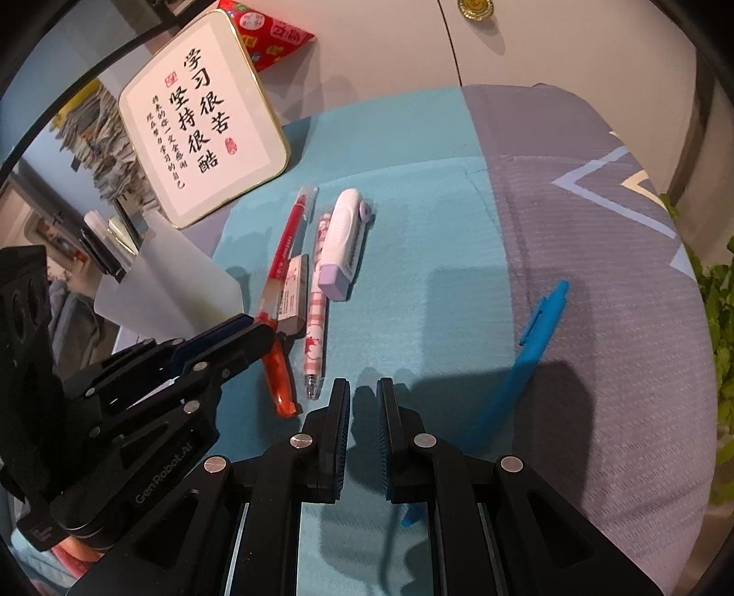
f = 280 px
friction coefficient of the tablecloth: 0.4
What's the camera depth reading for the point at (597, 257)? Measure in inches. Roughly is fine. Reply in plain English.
The camera sees the point at (597, 257) at a depth of 5 inches.
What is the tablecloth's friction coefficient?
0.4
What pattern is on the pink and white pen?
Checkered
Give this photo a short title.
Robot gripper over a stationery table
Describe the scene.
Black gripper jaws reach over a table with a teal and purple-grey cloth, where several pens and other small stationery items lie. A translucent holder with pens and a sign with Chinese writing stand at the left. Behind the table is a pale cabinet with a gold knob, and green leaves show at the right edge.
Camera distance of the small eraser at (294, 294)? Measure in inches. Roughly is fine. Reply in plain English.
From where the picture was taken, the small eraser at (294, 294) is about 7 inches away.
